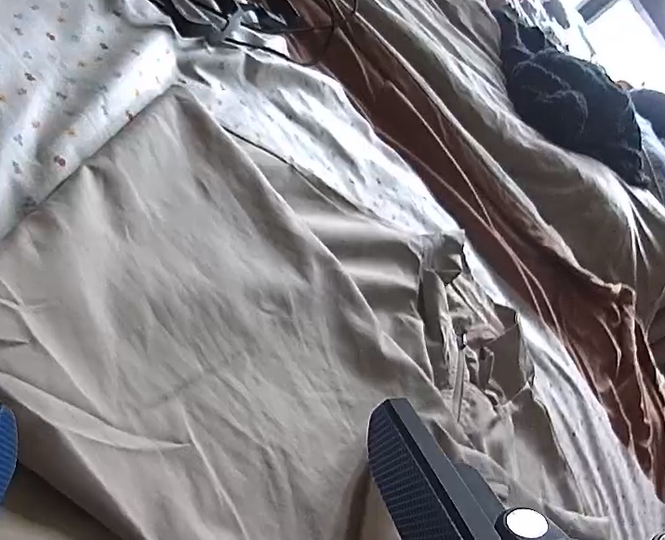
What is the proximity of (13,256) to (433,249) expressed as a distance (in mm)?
373

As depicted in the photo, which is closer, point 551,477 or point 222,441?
point 222,441

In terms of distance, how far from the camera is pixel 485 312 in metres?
0.562

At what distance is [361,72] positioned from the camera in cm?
63.8

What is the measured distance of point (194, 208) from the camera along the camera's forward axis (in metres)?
0.324

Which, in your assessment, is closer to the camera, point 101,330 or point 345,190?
point 101,330

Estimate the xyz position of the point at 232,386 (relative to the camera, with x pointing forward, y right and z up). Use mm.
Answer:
(276, -49, -58)

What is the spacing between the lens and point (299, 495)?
0.891 feet

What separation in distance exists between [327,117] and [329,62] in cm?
11.9

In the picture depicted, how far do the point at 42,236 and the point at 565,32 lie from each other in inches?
73.84

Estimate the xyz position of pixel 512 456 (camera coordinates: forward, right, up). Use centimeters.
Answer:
(47.2, 16.7, -16.2)

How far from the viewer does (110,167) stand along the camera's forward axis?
0.913 ft

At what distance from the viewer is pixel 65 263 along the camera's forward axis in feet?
0.719

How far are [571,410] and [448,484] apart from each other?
25.14 inches

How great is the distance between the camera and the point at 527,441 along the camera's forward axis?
1.702 ft

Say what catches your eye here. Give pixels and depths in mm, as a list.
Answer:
- large beige jacket (184, 314): 271 mm

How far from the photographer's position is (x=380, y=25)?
0.694 meters

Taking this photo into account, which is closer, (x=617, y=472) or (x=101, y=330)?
(x=101, y=330)
